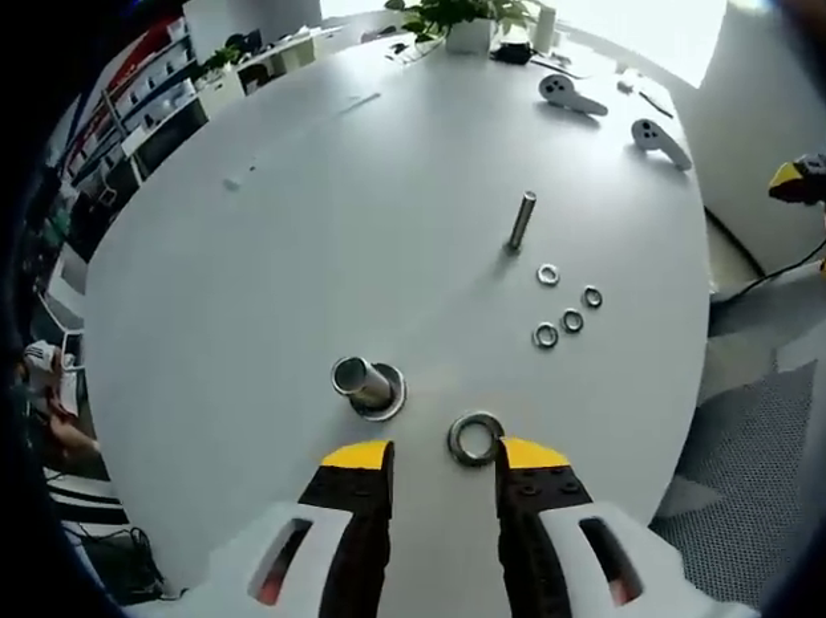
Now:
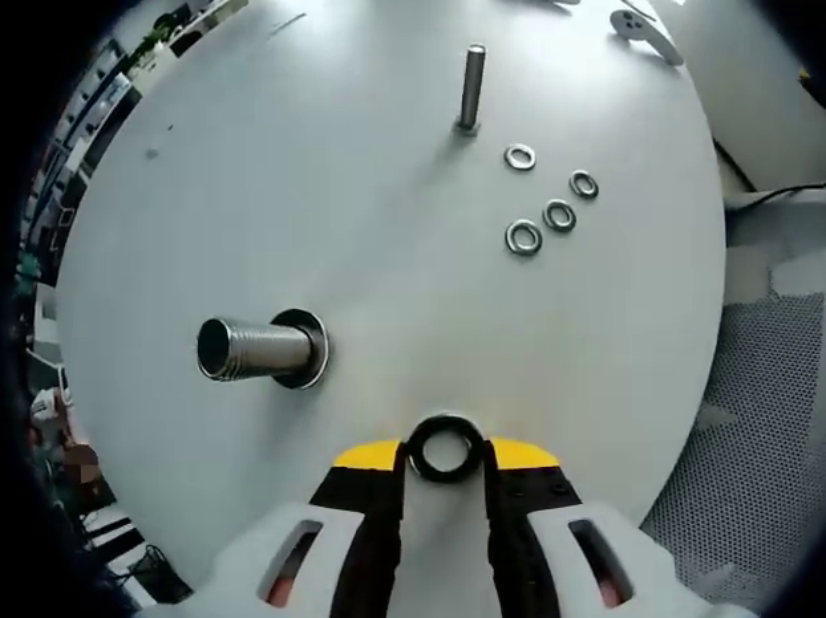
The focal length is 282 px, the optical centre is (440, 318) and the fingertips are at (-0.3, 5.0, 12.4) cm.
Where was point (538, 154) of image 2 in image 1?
[561, 272]
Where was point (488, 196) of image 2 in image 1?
[522, 302]
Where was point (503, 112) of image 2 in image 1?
[540, 234]
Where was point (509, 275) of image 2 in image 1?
[532, 362]
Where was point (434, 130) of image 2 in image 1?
[489, 246]
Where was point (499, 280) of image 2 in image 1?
[525, 365]
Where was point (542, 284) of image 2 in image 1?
[555, 371]
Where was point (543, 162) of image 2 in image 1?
[564, 279]
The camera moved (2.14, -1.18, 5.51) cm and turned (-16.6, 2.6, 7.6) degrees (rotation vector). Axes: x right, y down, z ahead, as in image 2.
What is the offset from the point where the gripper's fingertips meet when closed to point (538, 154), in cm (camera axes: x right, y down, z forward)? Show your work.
In image 1: (561, 272)
Lens distortion: too large to triangulate
Estimated depth ≈ 13.9 cm
Right of the camera ≈ 5.8 cm
Down from the camera ≈ -9.7 cm
From the fingertips = (right, down, depth) - fingertips = (5.8, -9.7, 13.9) - (-0.3, 5.0, 12.4) = (6.1, -14.7, 1.5) cm
Between the fingers? no
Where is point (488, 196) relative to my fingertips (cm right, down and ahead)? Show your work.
In image 1: (522, 302)
Lens distortion: small
Without the rotation = (522, 302) rotated by (16.6, -2.6, -7.6) degrees = (505, 206)
Shift in x = 505 - 488 = 17 px
Pixels from centre = 505 - 440 = 65 px
Depth = (focal length * move right - pixels from centre * move ahead) / shift = (282 * 2.14 - 65 * 5.51) / 17 = (603.48 - 358.15) / 17 = 245.33 / 17 = 14.4 cm
Right of the camera ≈ 2.6 cm
Down from the camera ≈ -6.7 cm
From the fingertips = (right, down, depth) - fingertips = (2.6, -6.7, 14.4) - (-0.3, 5.0, 12.4) = (2.9, -11.7, 2.0) cm
Between the fingers? no
